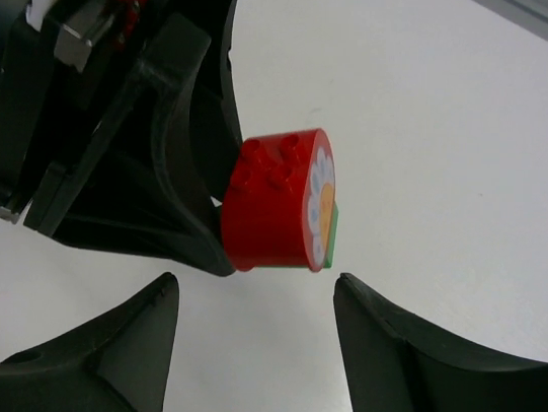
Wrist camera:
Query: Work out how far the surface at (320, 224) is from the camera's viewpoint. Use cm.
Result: Around 16.0 centimeters.
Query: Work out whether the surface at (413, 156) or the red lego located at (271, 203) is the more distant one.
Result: My answer is the surface at (413, 156).
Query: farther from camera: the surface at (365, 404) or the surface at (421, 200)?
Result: I think the surface at (421, 200).
